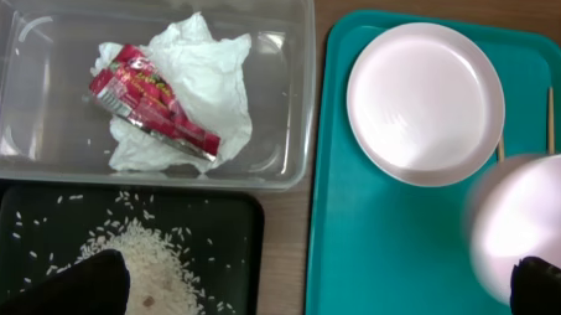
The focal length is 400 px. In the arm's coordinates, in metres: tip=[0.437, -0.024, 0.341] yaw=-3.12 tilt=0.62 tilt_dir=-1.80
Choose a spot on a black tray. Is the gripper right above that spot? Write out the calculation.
Black tray: pixel (223, 215)
Where the gripper would land: (264, 207)
Error right in the picture: about -0.043 m
Error up in the picture: about -0.008 m
Picture right, in the arm's axes = (cos(yaw), sin(yaw)) = (cos(-3.12), sin(-3.12)) = (-1.000, -0.022)
Picture up, in the arm's axes = (-sin(yaw), cos(yaw)) = (0.022, -1.000)
Move = error right * picture right + error up * picture up = -0.043 * (-1.000, -0.022) + (-0.008) * (0.022, -1.000) = (0.043, 0.009) m
Target = tip + move = (0.437, -0.024) + (0.043, 0.009) = (0.480, -0.015) m
Distance to move = sqrt(0.043^2 + 0.009^2) = 0.044 m
Lined up (within 0.02 m)? 0.044 >= 0.02, so no
